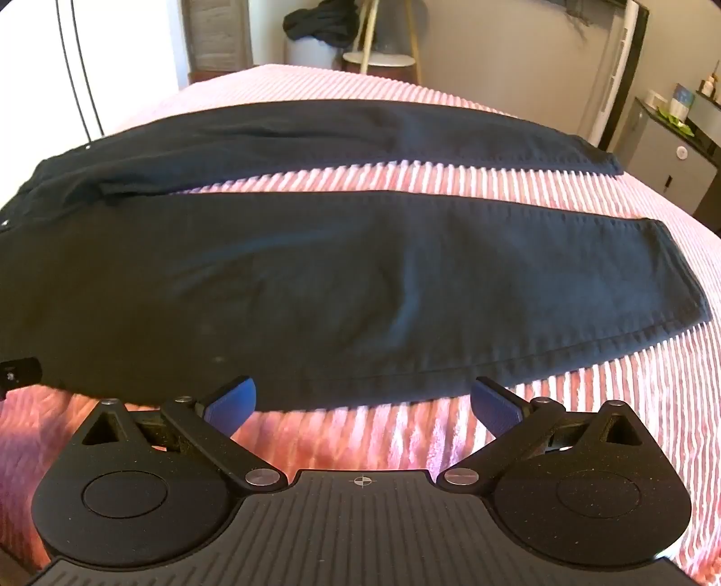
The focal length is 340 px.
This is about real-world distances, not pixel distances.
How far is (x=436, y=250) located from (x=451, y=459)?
0.482ft

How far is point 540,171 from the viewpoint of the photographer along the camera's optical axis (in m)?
0.328

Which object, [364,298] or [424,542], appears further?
[364,298]

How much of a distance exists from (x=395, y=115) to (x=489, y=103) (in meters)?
1.543

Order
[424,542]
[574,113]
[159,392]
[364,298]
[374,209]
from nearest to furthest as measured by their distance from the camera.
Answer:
[424,542]
[159,392]
[364,298]
[374,209]
[574,113]

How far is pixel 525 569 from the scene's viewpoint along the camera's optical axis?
36 mm

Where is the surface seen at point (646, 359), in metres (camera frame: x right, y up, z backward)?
(0.220, -0.044, -0.191)

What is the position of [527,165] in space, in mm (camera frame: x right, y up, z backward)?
(188, 160, -335)

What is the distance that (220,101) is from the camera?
17.06 inches

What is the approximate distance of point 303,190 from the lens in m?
0.280

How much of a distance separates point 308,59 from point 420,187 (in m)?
1.798

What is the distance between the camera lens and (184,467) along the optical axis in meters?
0.057

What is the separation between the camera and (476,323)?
0.677 feet

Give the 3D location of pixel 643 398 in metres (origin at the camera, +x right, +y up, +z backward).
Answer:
(0.200, -0.068, -0.173)

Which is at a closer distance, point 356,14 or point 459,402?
point 459,402

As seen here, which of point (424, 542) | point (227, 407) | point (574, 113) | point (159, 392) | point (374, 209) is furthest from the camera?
point (574, 113)

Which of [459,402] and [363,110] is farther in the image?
[363,110]

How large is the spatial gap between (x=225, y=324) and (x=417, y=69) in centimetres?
191.9

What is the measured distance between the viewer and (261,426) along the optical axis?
6.40 inches

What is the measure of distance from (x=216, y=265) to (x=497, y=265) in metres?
0.204

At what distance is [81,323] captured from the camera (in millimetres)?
183

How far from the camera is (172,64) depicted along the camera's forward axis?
1052mm

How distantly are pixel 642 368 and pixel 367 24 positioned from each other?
1.757 metres
